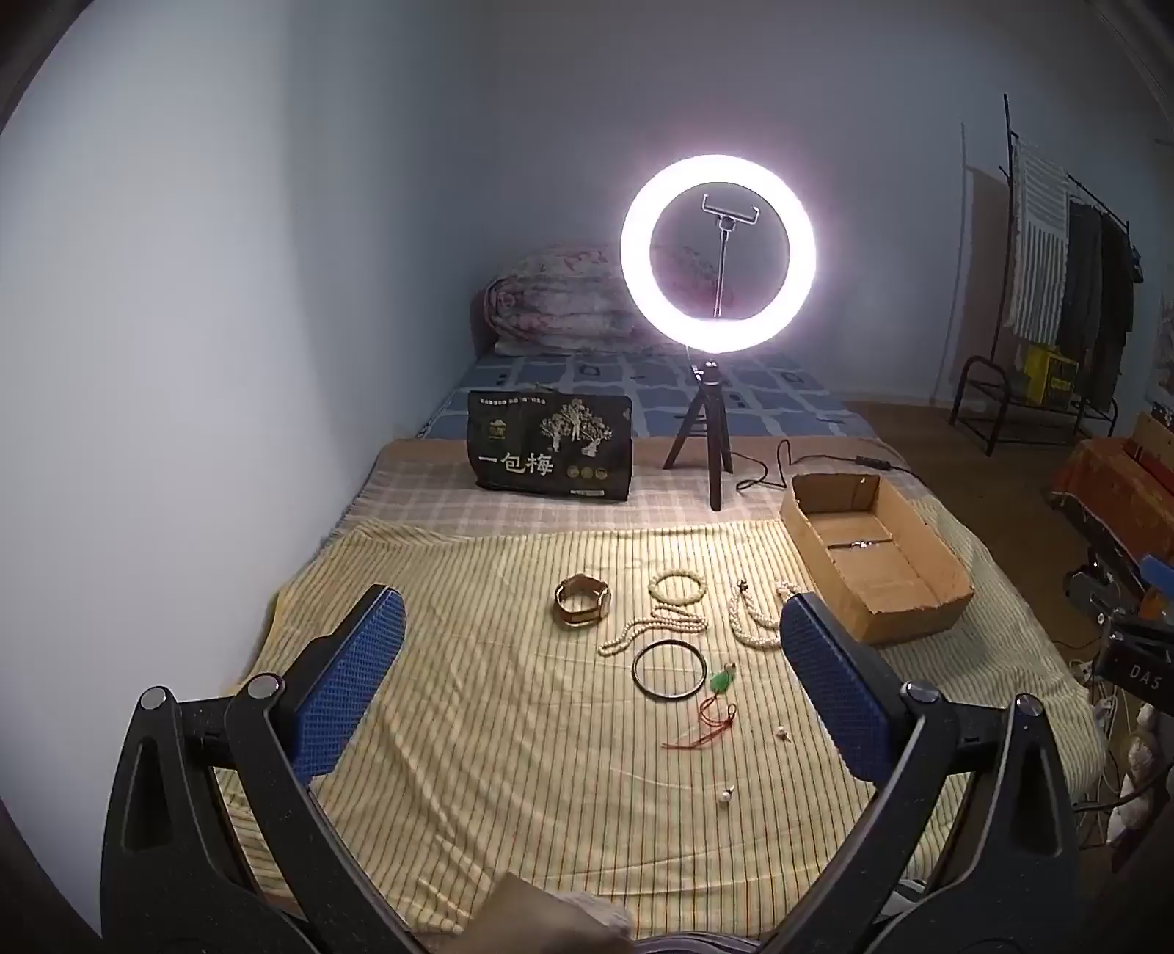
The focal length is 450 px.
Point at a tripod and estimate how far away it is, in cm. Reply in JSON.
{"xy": [711, 398], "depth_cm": 61.1}
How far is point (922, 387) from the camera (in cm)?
187.1
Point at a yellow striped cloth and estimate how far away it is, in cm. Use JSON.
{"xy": [503, 750], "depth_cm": 31.8}
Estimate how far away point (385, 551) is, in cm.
53.2
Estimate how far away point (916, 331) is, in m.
1.738
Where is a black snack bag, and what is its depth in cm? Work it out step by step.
Location: (536, 442)
Opposite edges: (466, 439), (632, 448)
Size in the image = √((632 - 466)² + (448 - 439)²) = 166 px
True size ≈ 24.0 cm
Distance from the camera = focal length · true size / size in the image = 450 · 24.0 / 166 = 65.1 cm
